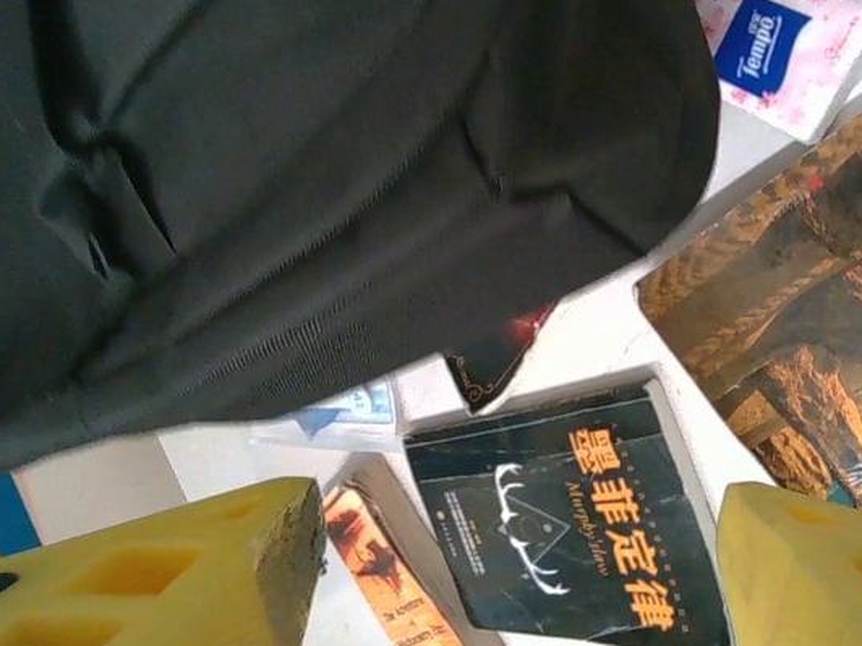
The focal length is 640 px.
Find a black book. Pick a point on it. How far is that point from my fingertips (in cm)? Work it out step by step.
Where the fingertips would meet: pixel (521, 509), depth ≈ 9.4 cm
Black book: pixel (574, 533), depth ≈ 37.7 cm
Ahead = object depth − fingertip depth = 37.7 − 9.4 = 28.3 cm
Right of the fingertips ≈ 3.6 cm
Down from the fingertips ≈ 11.6 cm
Straight-line distance = √(ahead² + right² + down²) = √(28.3² + 3.6² + 11.6²) = 30.8 cm
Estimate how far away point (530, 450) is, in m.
0.384
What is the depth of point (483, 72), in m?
0.161
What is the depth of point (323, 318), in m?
0.177
